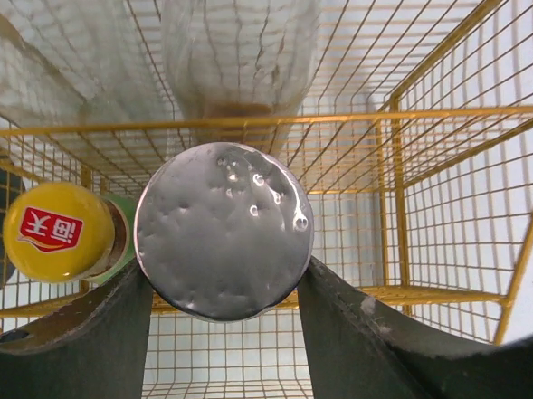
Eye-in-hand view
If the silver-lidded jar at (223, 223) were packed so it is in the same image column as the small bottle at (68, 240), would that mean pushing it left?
yes
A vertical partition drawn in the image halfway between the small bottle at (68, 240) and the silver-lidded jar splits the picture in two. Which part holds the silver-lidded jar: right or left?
right
